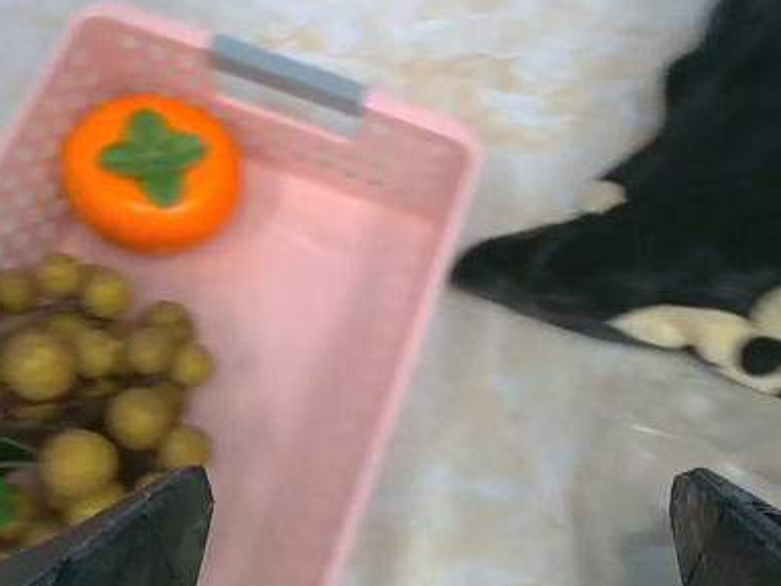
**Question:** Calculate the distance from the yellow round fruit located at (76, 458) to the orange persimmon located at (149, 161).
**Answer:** Roughly 154 millimeters.

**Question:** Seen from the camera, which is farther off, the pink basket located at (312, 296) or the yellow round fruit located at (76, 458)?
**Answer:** The pink basket is farther.

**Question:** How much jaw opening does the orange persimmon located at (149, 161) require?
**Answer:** I'd put it at 84 millimeters.

